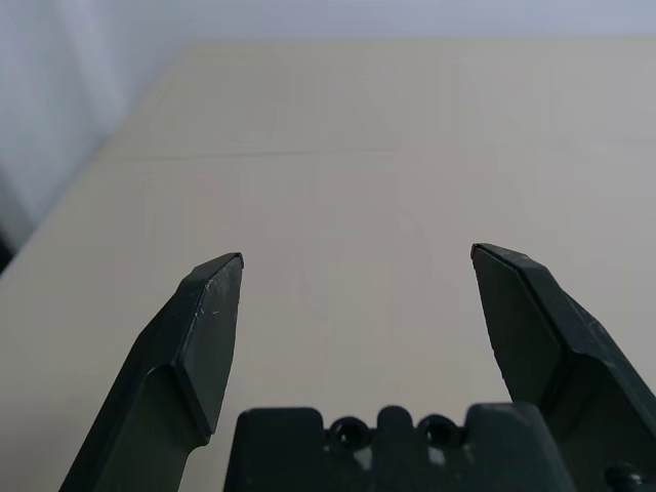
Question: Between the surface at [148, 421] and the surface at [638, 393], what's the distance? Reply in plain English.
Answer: I get 8.7 centimeters.

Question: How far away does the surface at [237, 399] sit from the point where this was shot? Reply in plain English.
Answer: The depth is 23.7 centimeters.

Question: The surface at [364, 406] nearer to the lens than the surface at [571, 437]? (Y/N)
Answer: N

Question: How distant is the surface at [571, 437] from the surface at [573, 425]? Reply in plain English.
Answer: It comes to 0.2 centimeters.

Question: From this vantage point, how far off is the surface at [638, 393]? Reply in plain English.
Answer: Approximately 7.0 centimeters.

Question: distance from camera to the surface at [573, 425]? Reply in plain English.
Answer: 8.1 centimeters or so.

